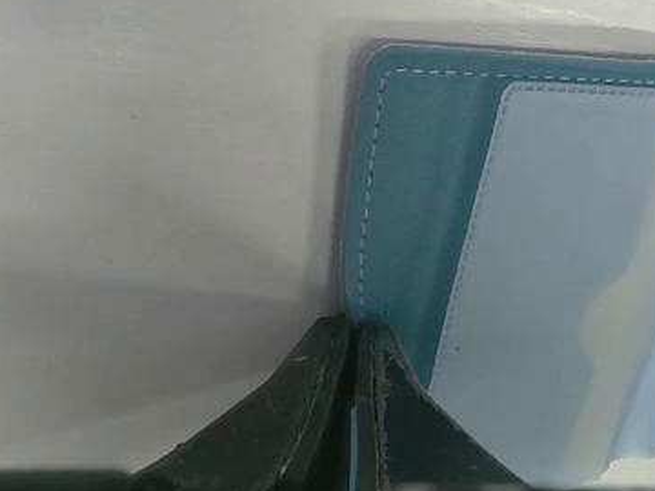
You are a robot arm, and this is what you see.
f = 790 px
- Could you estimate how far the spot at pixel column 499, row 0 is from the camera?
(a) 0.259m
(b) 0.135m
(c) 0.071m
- (b)
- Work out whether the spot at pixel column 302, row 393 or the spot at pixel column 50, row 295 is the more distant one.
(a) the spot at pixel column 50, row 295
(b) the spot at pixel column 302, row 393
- (a)
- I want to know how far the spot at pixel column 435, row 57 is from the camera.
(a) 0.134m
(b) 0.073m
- (a)
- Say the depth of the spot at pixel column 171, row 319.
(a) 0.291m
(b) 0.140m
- (b)
